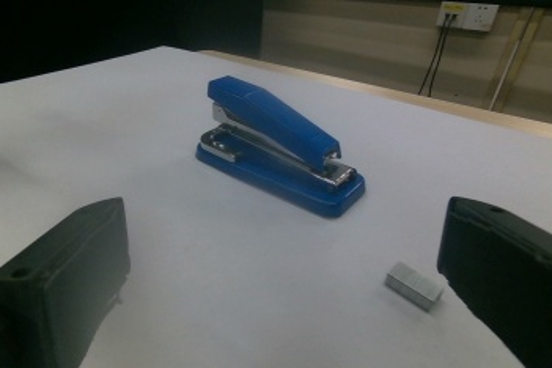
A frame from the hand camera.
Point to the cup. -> I can't find the cup in this picture.
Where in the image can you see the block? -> x=414, y=285
